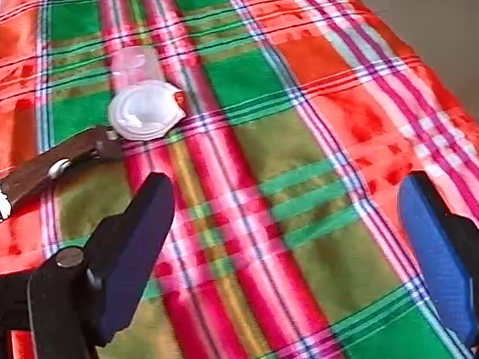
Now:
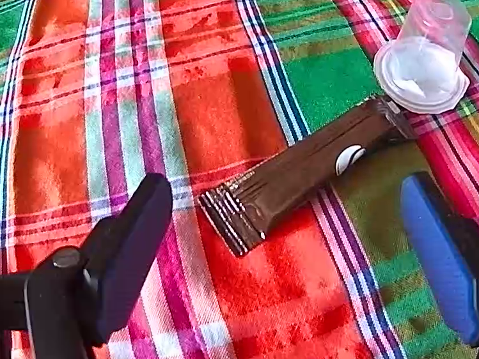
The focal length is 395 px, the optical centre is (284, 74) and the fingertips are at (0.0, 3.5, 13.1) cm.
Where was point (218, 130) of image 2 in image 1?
[0, 147]
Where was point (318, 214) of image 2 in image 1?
[41, 204]
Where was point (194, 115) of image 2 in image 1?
out of view
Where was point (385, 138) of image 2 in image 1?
[89, 156]
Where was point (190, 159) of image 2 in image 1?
out of view
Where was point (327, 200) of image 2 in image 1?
[49, 196]
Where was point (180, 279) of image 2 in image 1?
out of view
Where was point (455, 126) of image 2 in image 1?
[160, 150]
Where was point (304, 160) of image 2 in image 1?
[35, 168]
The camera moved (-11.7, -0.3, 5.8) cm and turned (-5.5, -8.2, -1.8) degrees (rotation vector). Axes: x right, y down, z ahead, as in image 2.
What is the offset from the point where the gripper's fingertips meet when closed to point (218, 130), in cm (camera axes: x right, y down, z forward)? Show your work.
In image 1: (0, 147)
Lens distortion: too large to triangulate
Depth by eye ≈ 15.8 cm
Right of the camera = (x - centre x) · depth / focal length = (218 - 284) · 15.8 / 395 = -2.6 cm
Down from the camera = (y - centre y) · depth / focal length = (130 - 74) · 15.8 / 395 = 2.2 cm
From the fingertips = (right, down, depth) - fingertips = (-2.6, 2.2, 15.8) - (0.0, 3.5, 13.1) = (-2.6, -1.3, 2.7) cm
Would the fingertips close on that exact spot? no
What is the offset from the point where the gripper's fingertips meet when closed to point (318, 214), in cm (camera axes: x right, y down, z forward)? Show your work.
In image 1: (41, 204)
Lens distortion: too large to triangulate
Depth by eye ≈ 13.6 cm
Right of the camera ≈ 1.2 cm
Down from the camera ≈ 5.0 cm
From the fingertips = (right, down, depth) - fingertips = (1.2, 5.0, 13.6) - (0.0, 3.5, 13.1) = (1.2, 1.5, 0.5) cm
Would the fingertips close on that exact spot? maybe
